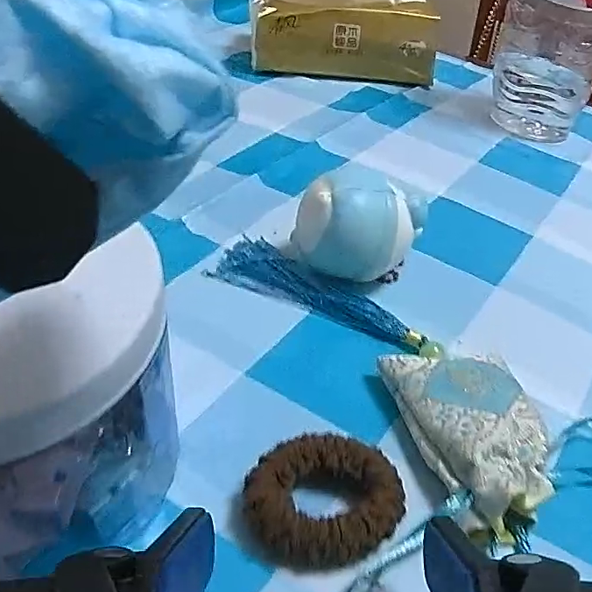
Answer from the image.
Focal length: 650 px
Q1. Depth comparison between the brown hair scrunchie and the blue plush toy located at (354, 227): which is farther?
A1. the blue plush toy

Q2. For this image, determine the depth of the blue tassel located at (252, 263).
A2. 28.0 cm

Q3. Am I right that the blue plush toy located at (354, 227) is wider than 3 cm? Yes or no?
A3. yes

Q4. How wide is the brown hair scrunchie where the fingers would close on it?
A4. 4.6 cm

